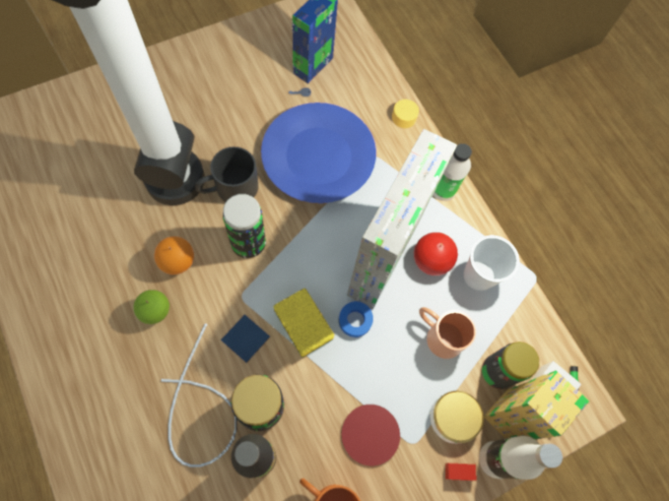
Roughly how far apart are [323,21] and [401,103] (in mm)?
227

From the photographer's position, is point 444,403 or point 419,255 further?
point 419,255

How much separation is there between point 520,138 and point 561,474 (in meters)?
1.228

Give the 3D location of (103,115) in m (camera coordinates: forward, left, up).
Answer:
(1.190, 0.469, 0.275)

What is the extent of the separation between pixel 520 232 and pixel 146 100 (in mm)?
1619

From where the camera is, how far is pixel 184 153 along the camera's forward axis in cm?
103.8

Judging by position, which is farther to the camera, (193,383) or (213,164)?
(213,164)

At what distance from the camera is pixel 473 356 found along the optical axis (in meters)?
1.056

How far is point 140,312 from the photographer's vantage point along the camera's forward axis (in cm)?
100.1

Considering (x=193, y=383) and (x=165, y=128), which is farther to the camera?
(x=193, y=383)

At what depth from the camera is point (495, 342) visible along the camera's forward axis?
3.508ft

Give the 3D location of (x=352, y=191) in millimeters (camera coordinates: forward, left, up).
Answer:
(1137, -34, 115)

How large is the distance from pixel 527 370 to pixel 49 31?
90.40 inches

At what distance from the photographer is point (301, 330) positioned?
1.026 meters

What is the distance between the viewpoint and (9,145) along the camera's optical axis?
3.787ft

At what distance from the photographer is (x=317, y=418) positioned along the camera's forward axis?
1.004 m

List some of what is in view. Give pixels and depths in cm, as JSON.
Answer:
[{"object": "cup", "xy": [491, 263], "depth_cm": 110.4}, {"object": "bottle", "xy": [518, 458], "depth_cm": 84.2}, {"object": "mug", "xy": [449, 331], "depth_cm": 106.6}, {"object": "jar", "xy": [510, 365], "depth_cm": 93.3}]

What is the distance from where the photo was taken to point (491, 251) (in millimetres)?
1077
